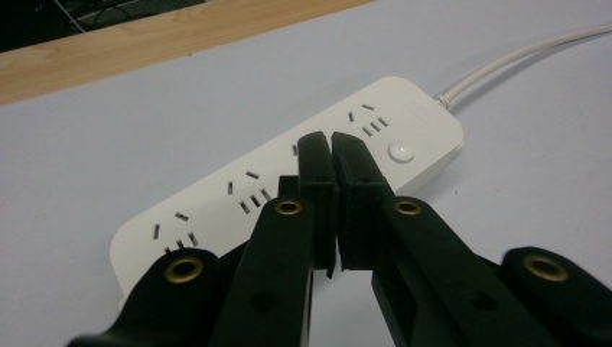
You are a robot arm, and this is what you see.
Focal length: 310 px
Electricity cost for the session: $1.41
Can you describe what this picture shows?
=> A black gripper with its jaws together is in front of a white power strip with several sockets, a round button and a white cable, lying on a pale surface.
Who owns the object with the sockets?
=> The photo can't tell me who owns it.
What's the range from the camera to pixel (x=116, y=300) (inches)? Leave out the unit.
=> 6.6
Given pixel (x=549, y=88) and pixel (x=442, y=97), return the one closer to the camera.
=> pixel (x=442, y=97)
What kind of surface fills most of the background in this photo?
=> It is a smooth, flat, pale grey surface.
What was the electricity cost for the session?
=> The electricity cost for the session was $1.41.
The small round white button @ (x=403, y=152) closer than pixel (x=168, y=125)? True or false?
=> True.
